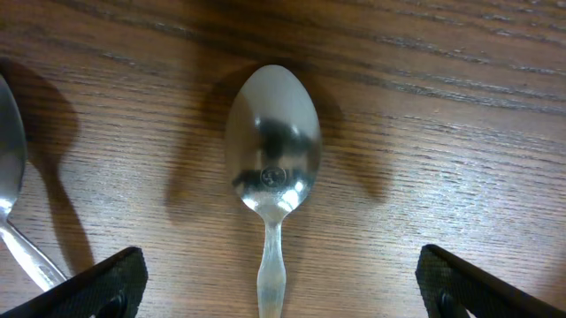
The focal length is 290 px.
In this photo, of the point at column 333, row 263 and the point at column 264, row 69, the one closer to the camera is the point at column 264, row 69.
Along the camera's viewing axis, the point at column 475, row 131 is 92 millimeters out.
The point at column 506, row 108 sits 89 millimeters from the camera.
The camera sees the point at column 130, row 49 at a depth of 77 millimeters.
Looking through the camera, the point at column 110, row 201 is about 101 millimeters away.
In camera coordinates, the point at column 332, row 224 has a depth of 109 millimeters.
